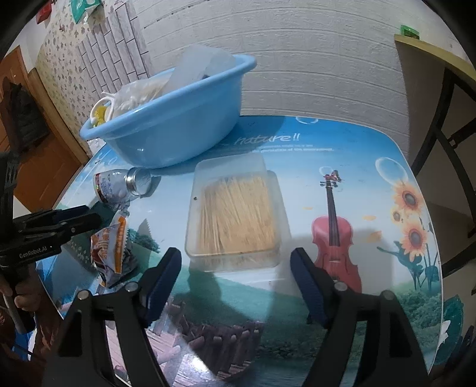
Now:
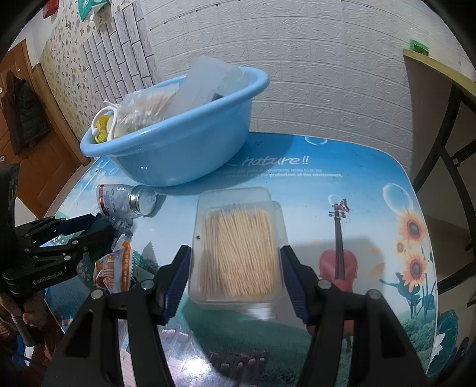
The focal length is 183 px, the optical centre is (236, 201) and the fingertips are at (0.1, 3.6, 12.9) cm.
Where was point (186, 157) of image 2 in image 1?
[179, 135]
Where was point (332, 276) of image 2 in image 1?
[326, 242]
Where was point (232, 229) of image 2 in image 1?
[229, 196]
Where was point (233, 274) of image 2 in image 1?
[232, 236]
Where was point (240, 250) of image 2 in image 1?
[237, 214]
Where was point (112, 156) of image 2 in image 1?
[110, 138]
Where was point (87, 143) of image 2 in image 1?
[85, 129]
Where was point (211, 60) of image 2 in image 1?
[201, 47]
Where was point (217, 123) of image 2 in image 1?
[208, 102]
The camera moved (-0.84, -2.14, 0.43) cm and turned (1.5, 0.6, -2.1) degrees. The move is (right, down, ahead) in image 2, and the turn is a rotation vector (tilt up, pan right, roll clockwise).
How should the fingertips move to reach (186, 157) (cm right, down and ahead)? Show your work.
Same point in image 1: (179, 135)
Lens distortion: too large to triangulate
Estimated depth ≈ 16.3 cm
Right of the camera ≈ -4.7 cm
Down from the camera ≈ -4.1 cm
From the fingertips = (right, down, depth) - fingertips = (-4.7, -4.1, 16.3) - (0.1, 3.6, 12.9) = (-4.8, -7.7, 3.4) cm
Between the fingers? no
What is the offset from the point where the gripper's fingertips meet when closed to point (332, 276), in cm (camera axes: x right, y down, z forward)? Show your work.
Same point in image 1: (326, 242)
Lens distortion: too large to triangulate
Estimated depth ≈ 11.9 cm
Right of the camera ≈ 7.5 cm
Down from the camera ≈ 5.9 cm
From the fingertips = (right, down, depth) - fingertips = (7.5, 5.9, 11.9) - (0.1, 3.6, 12.9) = (7.4, 2.3, -1.0) cm
Between the fingers? no
